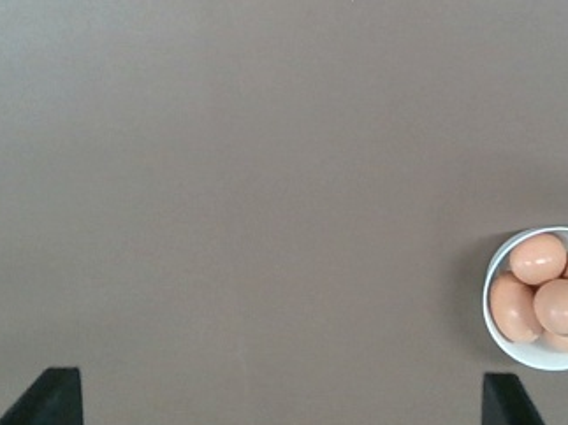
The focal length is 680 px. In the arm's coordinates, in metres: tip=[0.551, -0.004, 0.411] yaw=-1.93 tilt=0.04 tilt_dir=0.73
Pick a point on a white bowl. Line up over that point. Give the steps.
White bowl: pixel (542, 357)
Spot straight below the gripper: (331, 162)
Error right in the picture ≈ 0.167 m
Error up in the picture ≈ -0.152 m
Picture right, in the arm's axes = (cos(yaw), sin(yaw)) = (cos(-1.93), sin(-1.93)) = (-0.352, -0.936)
Picture up, in the arm's axes = (-sin(yaw), cos(yaw)) = (0.936, -0.352)
Move = error right × picture right + error up × picture up = 0.167 × (-0.352, -0.936) + (-0.152) × (0.936, -0.352) = (-0.201, -0.103) m
New position = tip + move = (0.551, -0.004) + (-0.201, -0.103) = (0.350, -0.107) m
Length of the move = √((-0.201)² + (-0.103)²) = 0.226 m
Lined up before moving (within 0.02 m)? 0.226 ≥ 0.02, so no
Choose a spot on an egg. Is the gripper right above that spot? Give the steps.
Egg: pixel (510, 299)
Spot straight below the gripper: (331, 162)
Error right in the picture ≈ 0.142 m
Error up in the picture ≈ -0.105 m
Picture right, in the arm's axes = (cos(yaw), sin(yaw)) = (cos(-1.93), sin(-1.93)) = (-0.352, -0.936)
Picture up, in the arm's axes = (-sin(yaw), cos(yaw)) = (0.936, -0.352)
Move = error right × picture right + error up × picture up = 0.142 × (-0.352, -0.936) + (-0.105) × (0.936, -0.352) = (-0.148, -0.096) m
New position = tip + move = (0.551, -0.004) + (-0.148, -0.096) = (0.403, -0.100) m
Length of the move = √((-0.148)² + (-0.096)²) = 0.176 m
Lined up (within 0.02 m)? 0.176 ≥ 0.02, so no
